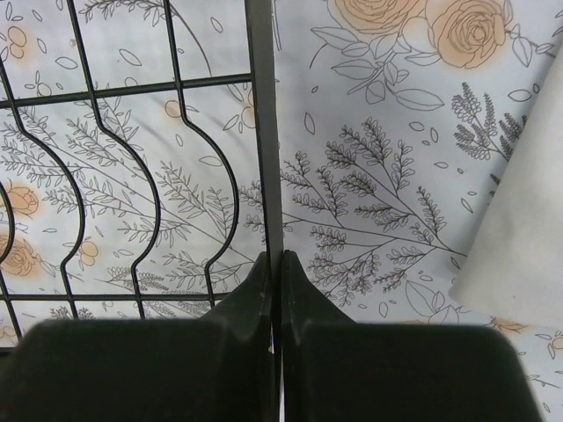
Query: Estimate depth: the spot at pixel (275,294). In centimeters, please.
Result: Depth: 10.1cm.
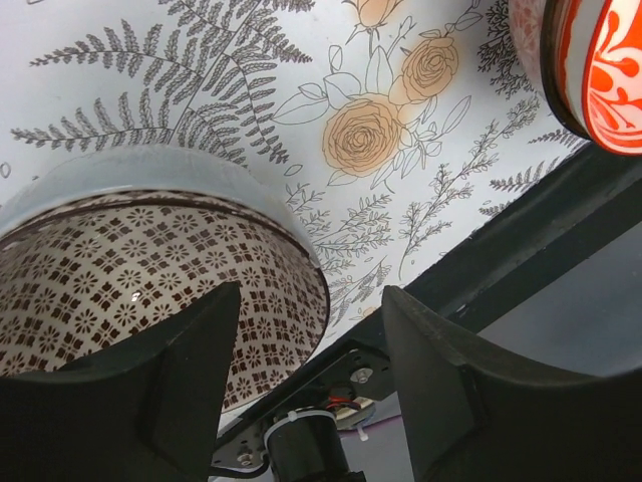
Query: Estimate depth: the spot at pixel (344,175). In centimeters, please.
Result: Depth: 19.6cm.
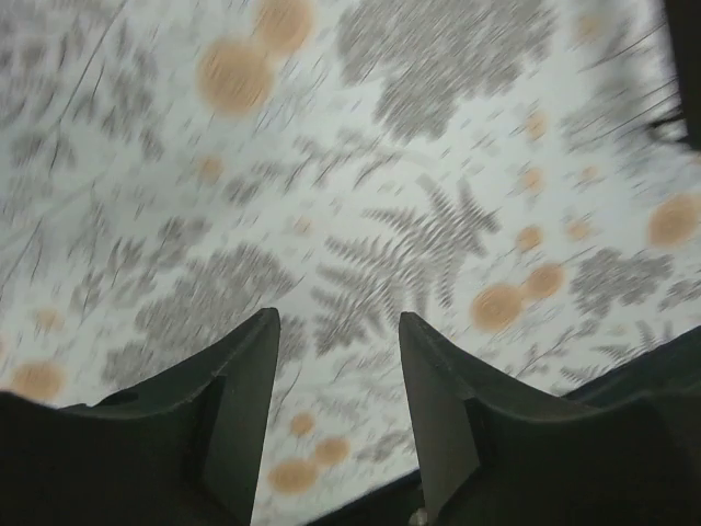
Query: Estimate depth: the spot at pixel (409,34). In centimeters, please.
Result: Depth: 24.3cm.
